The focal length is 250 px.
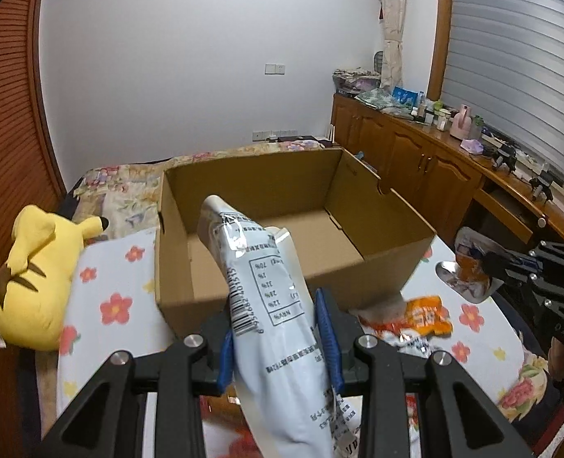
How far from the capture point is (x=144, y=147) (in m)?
1.783

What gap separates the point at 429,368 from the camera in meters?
0.062

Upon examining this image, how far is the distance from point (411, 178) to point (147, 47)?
209.7 cm

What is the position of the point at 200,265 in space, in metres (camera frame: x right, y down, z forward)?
(-0.123, 0.055, 0.363)

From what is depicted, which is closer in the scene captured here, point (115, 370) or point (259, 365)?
point (115, 370)

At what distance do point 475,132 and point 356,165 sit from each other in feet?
4.805

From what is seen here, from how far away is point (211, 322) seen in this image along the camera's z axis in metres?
0.090

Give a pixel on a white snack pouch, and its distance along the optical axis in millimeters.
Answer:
[273,304], 92 millimeters

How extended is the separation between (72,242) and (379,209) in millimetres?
717

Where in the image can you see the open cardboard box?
[285, 218]

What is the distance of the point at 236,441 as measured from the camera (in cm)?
18.5

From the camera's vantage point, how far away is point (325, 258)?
15.40 inches

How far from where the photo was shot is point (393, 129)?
1525 millimetres

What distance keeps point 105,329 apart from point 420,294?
46.3cm

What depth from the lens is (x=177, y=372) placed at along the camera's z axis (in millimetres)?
62

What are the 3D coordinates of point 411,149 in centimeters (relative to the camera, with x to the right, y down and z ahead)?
(83.6, -51.2, 141.9)

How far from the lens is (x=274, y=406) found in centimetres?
7.2

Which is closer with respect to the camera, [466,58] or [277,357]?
[277,357]

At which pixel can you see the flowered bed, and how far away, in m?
[117,308], 0.288 m

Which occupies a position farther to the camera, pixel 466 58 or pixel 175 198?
pixel 466 58
